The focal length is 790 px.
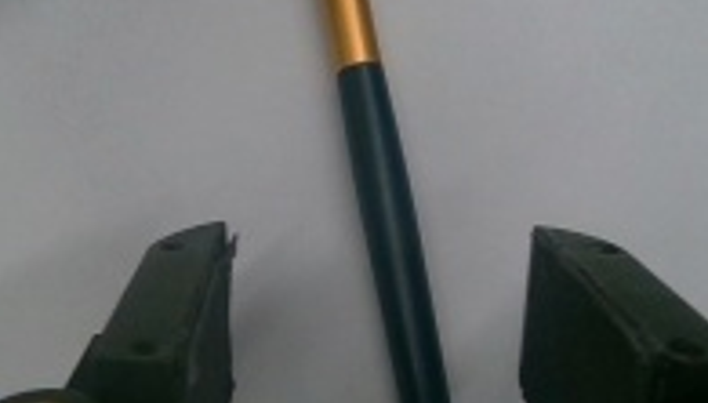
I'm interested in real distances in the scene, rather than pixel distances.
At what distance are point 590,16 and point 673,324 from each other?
78mm

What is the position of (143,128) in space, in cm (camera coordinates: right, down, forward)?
(-3.3, -1.1, 12.3)

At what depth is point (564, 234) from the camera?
0.098 metres

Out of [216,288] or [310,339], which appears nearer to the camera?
[216,288]

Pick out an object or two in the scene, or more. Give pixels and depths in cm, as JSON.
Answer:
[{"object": "dark-handled makeup brush", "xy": [404, 281], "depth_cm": 11.6}]

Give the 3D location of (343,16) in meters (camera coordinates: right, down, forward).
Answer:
(-0.002, -0.029, 0.126)

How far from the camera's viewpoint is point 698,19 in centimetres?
14.3

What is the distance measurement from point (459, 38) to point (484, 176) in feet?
0.079

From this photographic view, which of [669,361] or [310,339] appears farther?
[310,339]

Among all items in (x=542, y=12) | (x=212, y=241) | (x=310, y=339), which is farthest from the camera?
(x=542, y=12)

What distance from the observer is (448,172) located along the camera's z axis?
129 millimetres

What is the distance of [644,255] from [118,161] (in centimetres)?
8.5

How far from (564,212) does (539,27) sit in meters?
0.032

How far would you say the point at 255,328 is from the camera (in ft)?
0.384

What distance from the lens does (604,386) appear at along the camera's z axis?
0.080 metres

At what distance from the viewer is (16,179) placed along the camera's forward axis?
11.8 centimetres

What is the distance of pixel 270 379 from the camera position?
0.377ft

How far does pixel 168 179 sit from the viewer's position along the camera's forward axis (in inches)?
4.79
